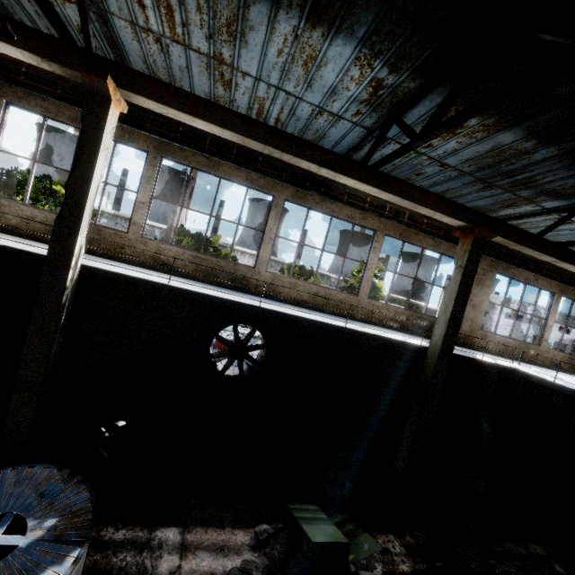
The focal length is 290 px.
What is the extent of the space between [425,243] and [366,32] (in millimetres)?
8016

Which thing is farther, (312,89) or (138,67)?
(138,67)

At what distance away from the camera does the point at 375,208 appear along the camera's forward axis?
35.1ft

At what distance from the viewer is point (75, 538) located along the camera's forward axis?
12.0 ft

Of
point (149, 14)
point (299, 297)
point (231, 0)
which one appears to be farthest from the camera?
point (299, 297)

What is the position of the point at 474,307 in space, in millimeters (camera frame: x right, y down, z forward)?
(8053, 869, 12359)

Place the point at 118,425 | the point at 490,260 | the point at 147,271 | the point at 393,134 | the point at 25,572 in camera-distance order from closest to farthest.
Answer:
the point at 25,572
the point at 118,425
the point at 393,134
the point at 147,271
the point at 490,260

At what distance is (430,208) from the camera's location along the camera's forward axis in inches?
309

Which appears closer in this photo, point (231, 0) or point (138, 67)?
point (231, 0)

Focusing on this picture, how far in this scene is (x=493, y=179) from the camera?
883cm

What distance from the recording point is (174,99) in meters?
6.12

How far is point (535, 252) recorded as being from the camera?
29.8 ft

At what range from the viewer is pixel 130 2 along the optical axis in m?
5.89

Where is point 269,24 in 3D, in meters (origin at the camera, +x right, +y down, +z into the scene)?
(-0.34, -5.07, 5.55)

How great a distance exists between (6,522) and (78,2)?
8.88 meters

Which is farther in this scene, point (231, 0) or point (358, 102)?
point (358, 102)

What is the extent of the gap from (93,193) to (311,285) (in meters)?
6.91

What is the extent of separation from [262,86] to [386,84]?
3.12 meters

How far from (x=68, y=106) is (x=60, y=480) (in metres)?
9.41

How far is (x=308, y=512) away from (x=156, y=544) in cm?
280

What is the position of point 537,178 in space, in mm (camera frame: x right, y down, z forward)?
(7119, -3106, 8180)

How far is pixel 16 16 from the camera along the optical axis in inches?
285

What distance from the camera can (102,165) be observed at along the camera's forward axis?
20.3 feet
